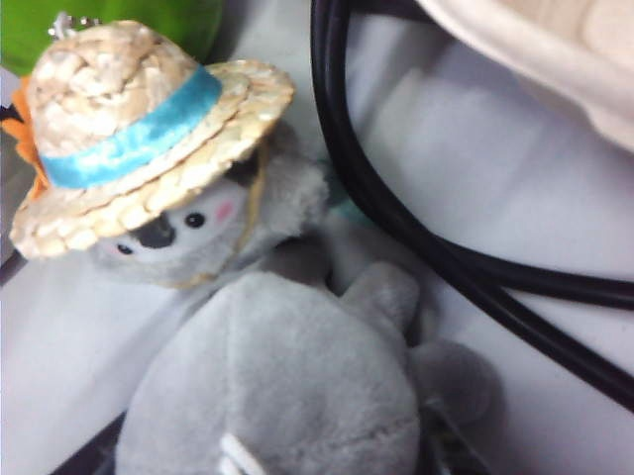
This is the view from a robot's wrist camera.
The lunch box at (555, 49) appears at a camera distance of 5cm.
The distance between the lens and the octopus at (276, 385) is 8cm.
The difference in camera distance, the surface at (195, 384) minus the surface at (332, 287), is -6cm.
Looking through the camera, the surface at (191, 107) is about 9cm away.
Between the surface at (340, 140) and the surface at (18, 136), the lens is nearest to the surface at (18, 136).
